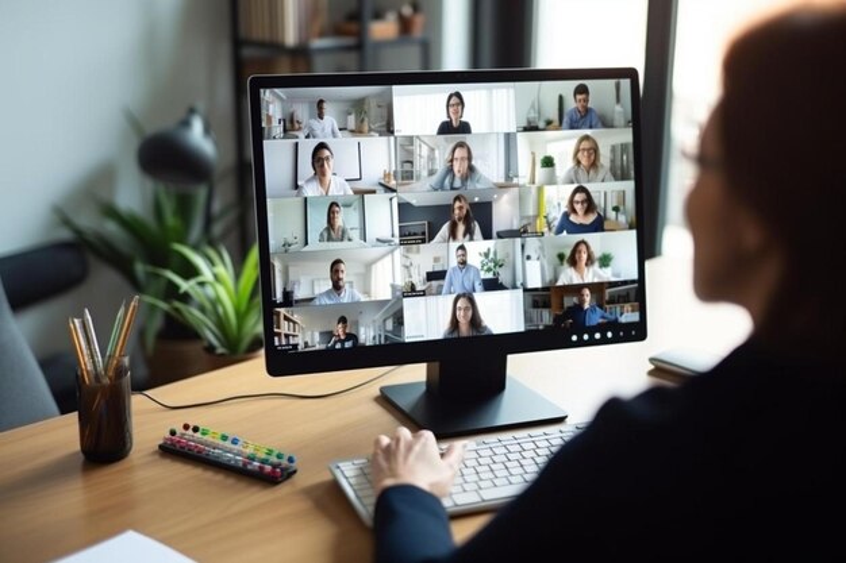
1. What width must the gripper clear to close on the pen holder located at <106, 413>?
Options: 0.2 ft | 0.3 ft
0.2 ft
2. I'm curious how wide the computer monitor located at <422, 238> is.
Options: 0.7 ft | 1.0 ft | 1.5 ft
1.5 ft
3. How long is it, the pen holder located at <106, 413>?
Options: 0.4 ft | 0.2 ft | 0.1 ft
0.4 ft
